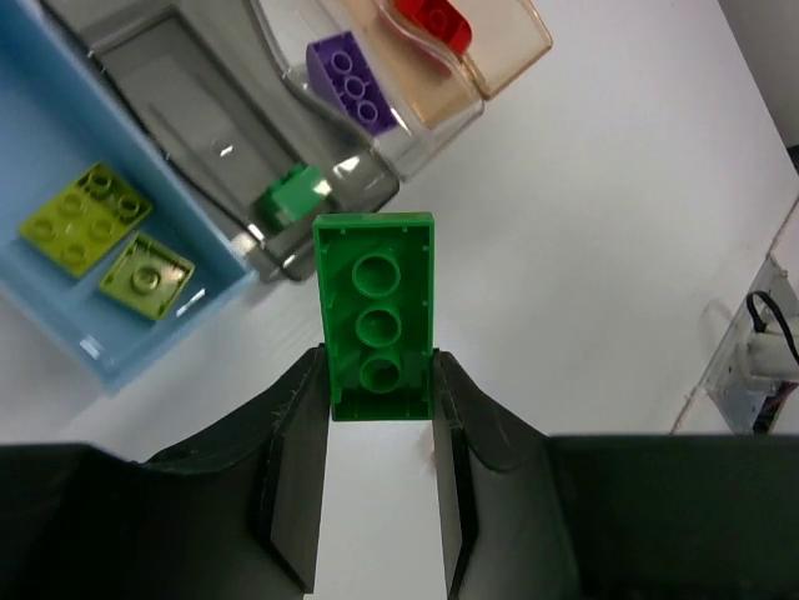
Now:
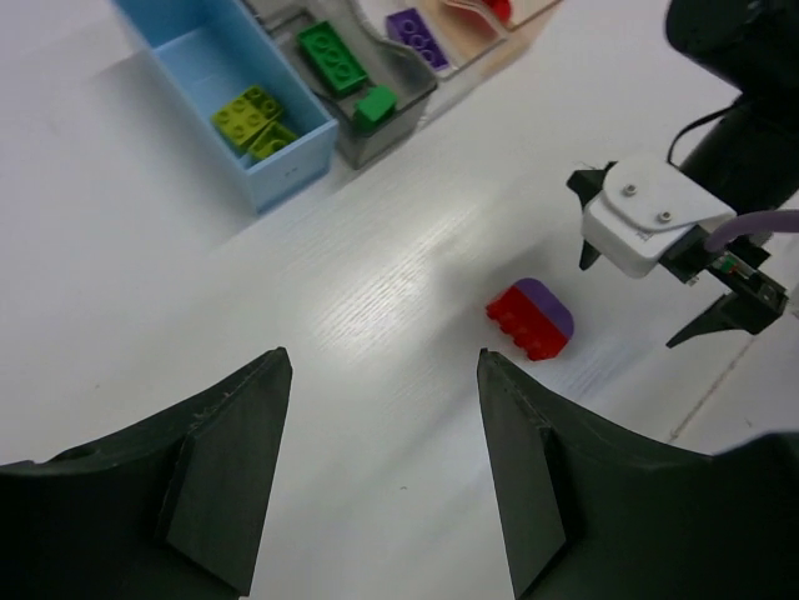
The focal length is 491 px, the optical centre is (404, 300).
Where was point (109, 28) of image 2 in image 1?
out of view
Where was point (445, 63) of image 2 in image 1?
[393, 121]
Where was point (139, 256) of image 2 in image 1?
out of view
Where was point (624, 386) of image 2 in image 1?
hidden
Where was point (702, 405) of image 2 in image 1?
hidden
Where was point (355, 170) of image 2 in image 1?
[267, 284]
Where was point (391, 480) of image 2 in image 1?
out of view
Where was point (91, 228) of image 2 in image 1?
out of view
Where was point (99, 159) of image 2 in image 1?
out of view
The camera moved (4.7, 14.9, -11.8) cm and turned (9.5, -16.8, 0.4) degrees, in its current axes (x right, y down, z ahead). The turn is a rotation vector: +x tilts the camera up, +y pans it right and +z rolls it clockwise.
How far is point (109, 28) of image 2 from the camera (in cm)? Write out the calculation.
Match in image 1: out of view, so can't triangulate
Depth by eye ≈ 39.6 cm
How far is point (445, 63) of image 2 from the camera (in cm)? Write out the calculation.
Match in image 1: (393, 121)
Lens distortion: small
With the camera's turn undone = (393, 121) rotated by (-9.5, 16.8, -0.4) degrees = (537, 204)
Disparity in y = 204 − 63 = 141 px
Pixels from centre = 204 − 300 = -96 px
Depth = (focal length × move down − pixels from centre × move ahead) ÷ disparity = (491 × 14.9 − (-96) × (-11.8)) ÷ 141 = (7315.9 − 1132.8) ÷ 141 = 6183.1 ÷ 141 = 43.9 cm
